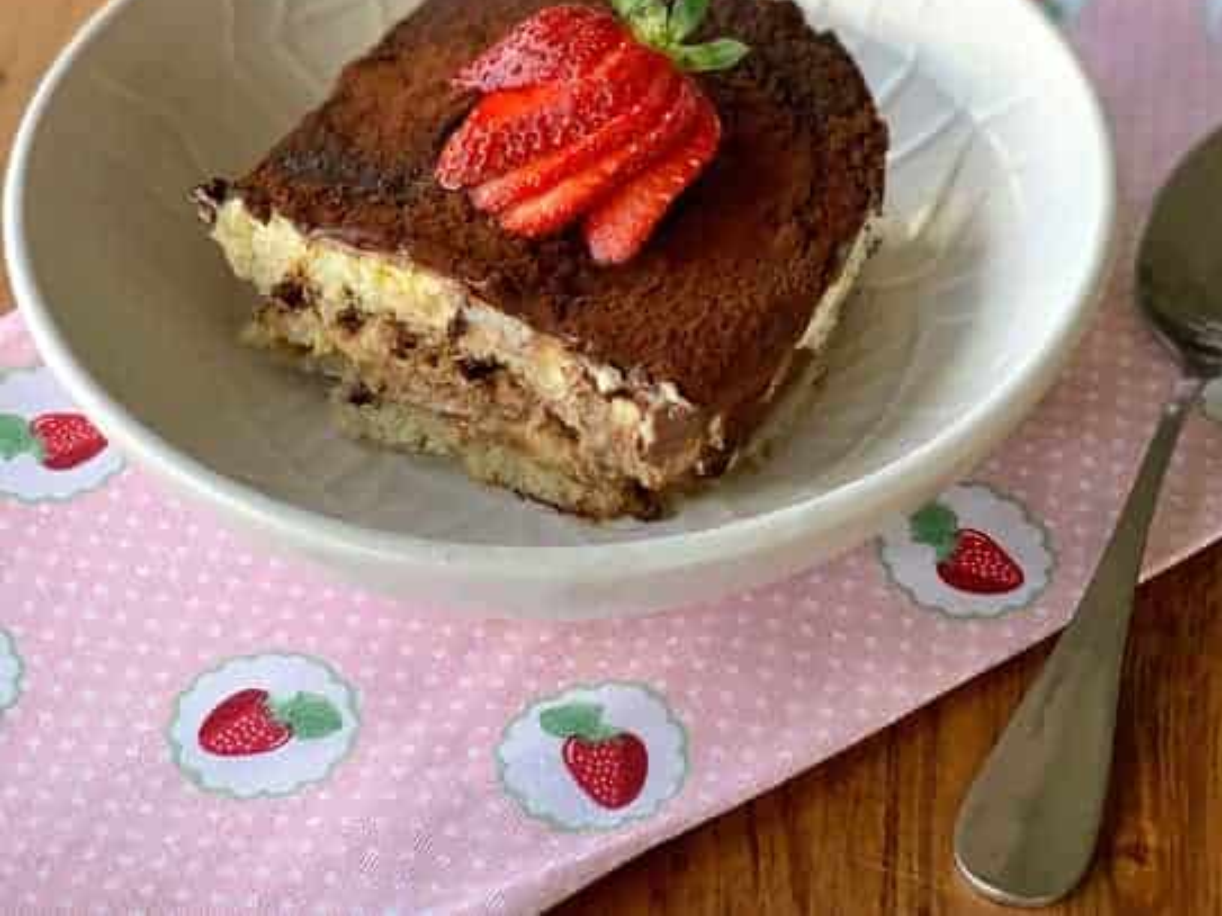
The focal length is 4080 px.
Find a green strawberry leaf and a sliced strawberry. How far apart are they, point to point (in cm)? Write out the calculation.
Green strawberry leaf: pixel (671, 21), depth ≈ 64.1 cm
Sliced strawberry: pixel (583, 145), depth ≈ 62.1 cm
Gap in the image plane ≈ 2.2 cm
Depth gap = 64.1 − 62.1 = 2.0 cm
Distance = √(gap in the image plane² + depth gap²) = √(2.2² + 2.0²) = 3.0 cm
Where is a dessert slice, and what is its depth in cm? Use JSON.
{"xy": [563, 223], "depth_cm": 62.2}
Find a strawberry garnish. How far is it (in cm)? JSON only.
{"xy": [590, 115], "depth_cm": 62.4}
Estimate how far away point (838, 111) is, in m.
0.657
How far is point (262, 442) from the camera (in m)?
0.626
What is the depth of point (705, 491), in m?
0.619
